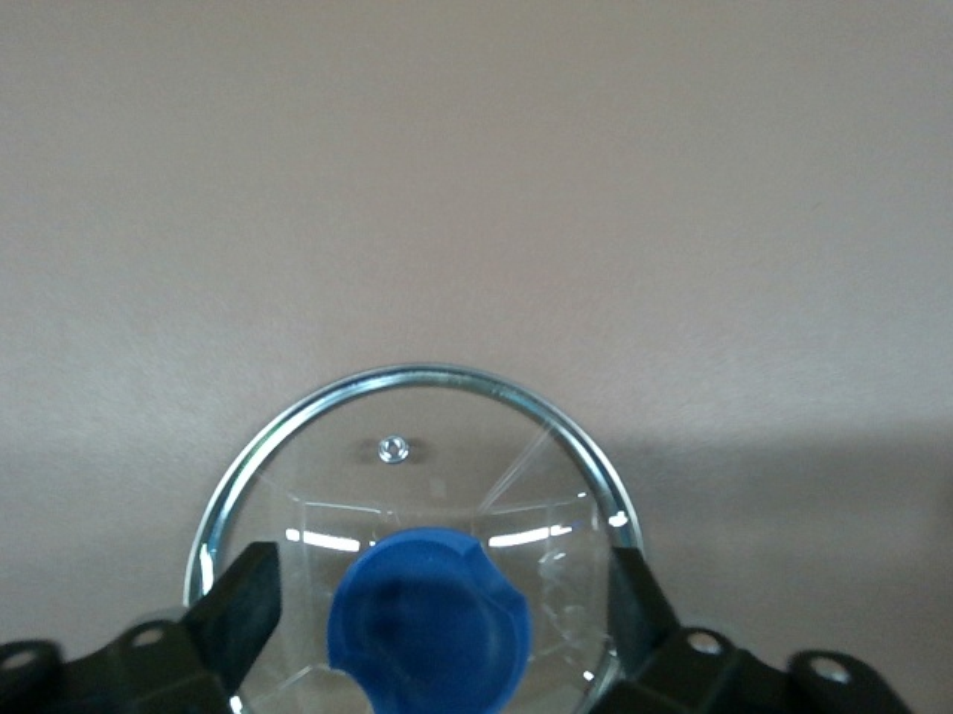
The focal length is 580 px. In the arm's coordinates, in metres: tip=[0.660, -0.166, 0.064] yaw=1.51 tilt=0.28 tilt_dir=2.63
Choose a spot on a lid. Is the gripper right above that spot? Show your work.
Lid: pixel (447, 432)
Going straight down, the gripper lands at: (443, 574)
Gap right in the picture ≈ 0.005 m
Gap up in the picture ≈ 0.045 m
Picture right, in the arm's axes = (cos(yaw), sin(yaw)) = (cos(1.51), sin(1.51)) = (0.061, 0.998)
Picture up, in the arm's axes = (-sin(yaw), cos(yaw)) = (-0.998, 0.061)
Move = gap right * picture right + gap up * picture up = 0.005 * (0.061, 0.998) + 0.045 * (-0.998, 0.061) = (-0.045, 0.008) m
Goal = tip + move = (0.660, -0.166) + (-0.045, 0.008) = (0.615, -0.158) m
Distance to move = sqrt((-0.045)^2 + 0.008^2) = 0.046 m
Lined up (within 0.02 m)? 0.046 >= 0.02, so no
